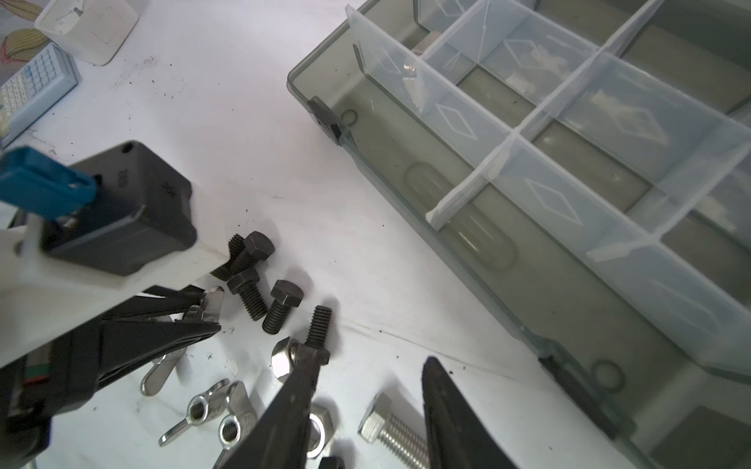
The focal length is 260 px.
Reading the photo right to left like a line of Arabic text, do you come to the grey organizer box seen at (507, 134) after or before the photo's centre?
before
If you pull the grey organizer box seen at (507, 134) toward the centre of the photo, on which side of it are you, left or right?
left
